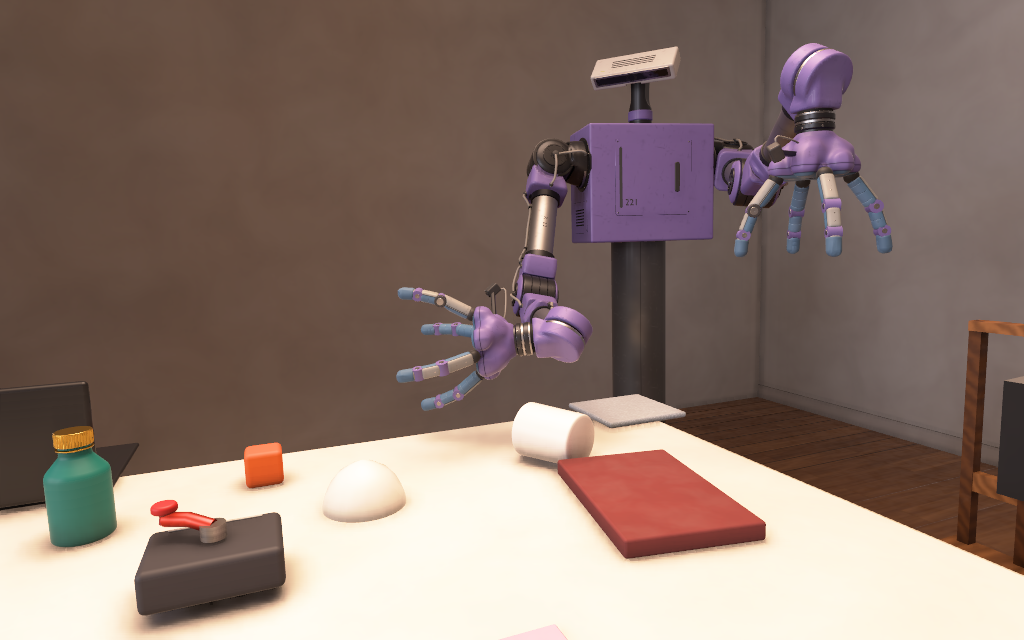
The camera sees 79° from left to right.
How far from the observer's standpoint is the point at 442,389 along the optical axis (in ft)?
11.541

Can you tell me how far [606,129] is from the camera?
5.196 ft

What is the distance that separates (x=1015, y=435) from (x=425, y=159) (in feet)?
9.340

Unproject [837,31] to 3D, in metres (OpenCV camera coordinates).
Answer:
(1.875, -1.662, 3.605)

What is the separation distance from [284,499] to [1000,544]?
2.518 meters

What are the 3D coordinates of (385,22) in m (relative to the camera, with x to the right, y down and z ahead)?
(-0.648, -1.523, 3.204)

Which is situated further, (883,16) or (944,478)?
(883,16)

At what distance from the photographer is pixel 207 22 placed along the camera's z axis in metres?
2.909

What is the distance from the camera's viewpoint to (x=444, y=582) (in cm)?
67.6

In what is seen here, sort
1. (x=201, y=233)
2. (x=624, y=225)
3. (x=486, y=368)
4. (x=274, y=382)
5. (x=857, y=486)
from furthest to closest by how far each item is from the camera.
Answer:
(x=274, y=382)
(x=201, y=233)
(x=857, y=486)
(x=624, y=225)
(x=486, y=368)

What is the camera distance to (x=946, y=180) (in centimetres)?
309.9

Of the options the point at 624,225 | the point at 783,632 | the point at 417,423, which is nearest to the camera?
the point at 783,632

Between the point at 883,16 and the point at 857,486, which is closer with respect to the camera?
the point at 857,486

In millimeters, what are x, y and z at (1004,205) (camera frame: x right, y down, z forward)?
(2256, -525, 2867)

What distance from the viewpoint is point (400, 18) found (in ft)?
10.597

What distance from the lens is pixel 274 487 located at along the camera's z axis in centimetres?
96.2

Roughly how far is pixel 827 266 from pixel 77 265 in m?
3.982

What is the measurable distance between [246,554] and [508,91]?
3237 mm

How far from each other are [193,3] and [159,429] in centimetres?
199.9

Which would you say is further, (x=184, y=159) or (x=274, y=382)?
(x=274, y=382)

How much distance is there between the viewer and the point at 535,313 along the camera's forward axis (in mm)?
1327

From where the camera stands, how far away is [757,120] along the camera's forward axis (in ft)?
13.612

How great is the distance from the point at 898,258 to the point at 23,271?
426.2 cm
